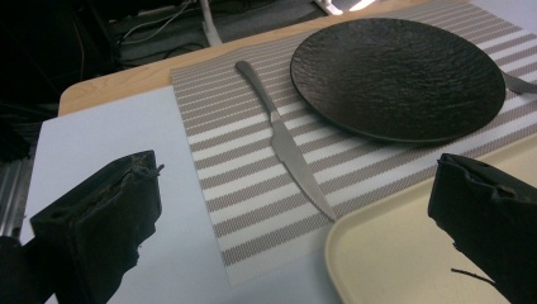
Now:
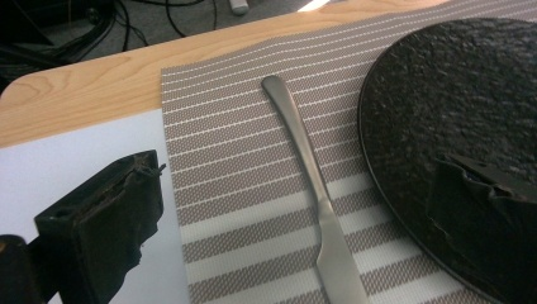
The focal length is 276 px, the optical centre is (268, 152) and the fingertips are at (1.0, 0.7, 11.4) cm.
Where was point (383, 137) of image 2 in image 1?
[307, 80]
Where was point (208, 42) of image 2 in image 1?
[200, 54]
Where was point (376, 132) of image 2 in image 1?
[303, 78]
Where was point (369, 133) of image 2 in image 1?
[298, 78]
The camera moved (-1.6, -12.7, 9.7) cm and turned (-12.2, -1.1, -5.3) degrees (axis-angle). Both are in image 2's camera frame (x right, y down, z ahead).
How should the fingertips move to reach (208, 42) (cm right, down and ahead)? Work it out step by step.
Same point in image 1: (200, 54)
Lens distortion: small
With the camera's turn undone = (200, 54) rotated by (12.2, 1.1, 5.3) degrees = (212, -25)
Shift in y = -25 - 42 = -67 px
Pixels from centre = -25 - 152 = -177 px
Depth = (focal length * move down - pixels from centre * move ahead) / shift = (276 * (-12.7) - (-177) * 9.7) / (-67) = (-3505.2 - (-1716.9)) / (-67) = -1788.3 / (-67) = 26.7 cm
Right of the camera = (x - centre x) * depth / focal length = (208 - 268) * 26.7 / 276 = -5.8 cm
Down from the camera = (y - centre y) * depth / focal length = (42 - 152) * 26.7 / 276 = -10.6 cm
From the fingertips = (right, down, depth) - fingertips = (-5.8, -10.6, 26.7) - (1.0, 0.7, 11.4) = (-6.8, -11.3, 15.3) cm
Would closing now pinch that exact spot? no
